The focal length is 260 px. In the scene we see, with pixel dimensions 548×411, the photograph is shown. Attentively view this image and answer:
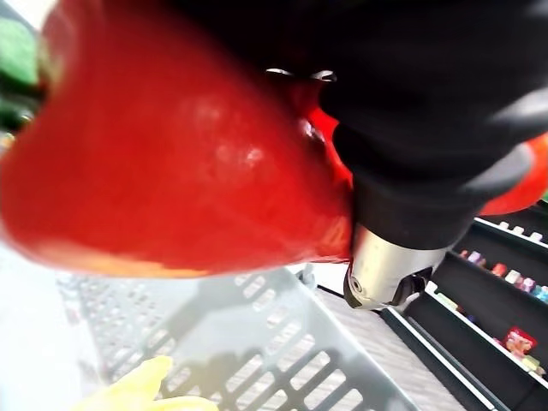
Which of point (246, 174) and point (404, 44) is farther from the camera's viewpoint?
point (246, 174)

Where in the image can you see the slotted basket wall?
(247, 350)

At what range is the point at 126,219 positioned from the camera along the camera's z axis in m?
0.06

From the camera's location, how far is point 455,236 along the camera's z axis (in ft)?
0.26

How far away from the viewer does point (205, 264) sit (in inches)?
3.00

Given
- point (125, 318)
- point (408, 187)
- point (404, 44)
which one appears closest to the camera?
point (404, 44)

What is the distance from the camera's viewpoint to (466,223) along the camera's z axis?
0.261ft

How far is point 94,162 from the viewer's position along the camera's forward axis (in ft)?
0.16

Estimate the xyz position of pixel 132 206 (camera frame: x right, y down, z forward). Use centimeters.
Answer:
(-3.2, -0.1, 5.5)

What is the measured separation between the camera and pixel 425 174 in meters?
0.07

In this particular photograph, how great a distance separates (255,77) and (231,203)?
0.105 feet

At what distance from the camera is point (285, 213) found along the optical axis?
0.08 metres

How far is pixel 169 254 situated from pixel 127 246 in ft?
0.04

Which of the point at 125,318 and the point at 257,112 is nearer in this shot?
the point at 257,112

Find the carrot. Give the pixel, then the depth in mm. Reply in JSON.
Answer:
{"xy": [172, 154], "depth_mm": 54}

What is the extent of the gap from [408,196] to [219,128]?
0.05m

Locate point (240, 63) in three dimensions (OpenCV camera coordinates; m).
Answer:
(-0.009, -0.035, 0.060)

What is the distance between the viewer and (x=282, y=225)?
0.270 feet

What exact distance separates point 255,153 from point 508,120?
0.183 feet
